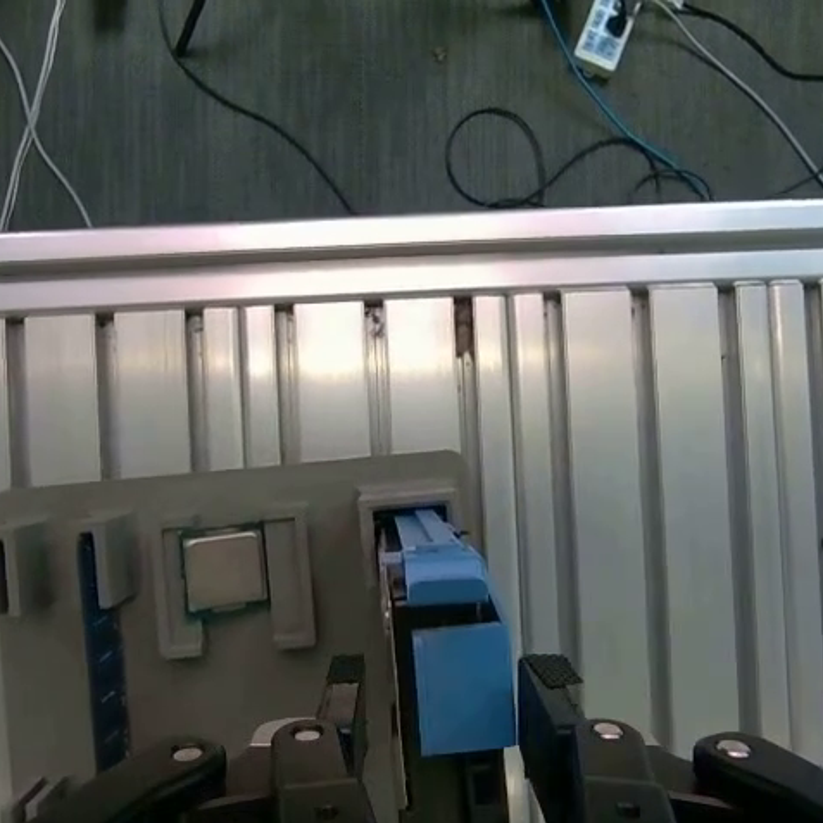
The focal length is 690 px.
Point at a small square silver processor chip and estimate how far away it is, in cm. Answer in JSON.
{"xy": [223, 571], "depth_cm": 28.3}
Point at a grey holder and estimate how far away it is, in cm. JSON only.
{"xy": [61, 518], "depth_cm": 29.1}
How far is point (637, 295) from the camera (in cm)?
31.5
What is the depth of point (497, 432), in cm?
30.6
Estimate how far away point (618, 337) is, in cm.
30.7
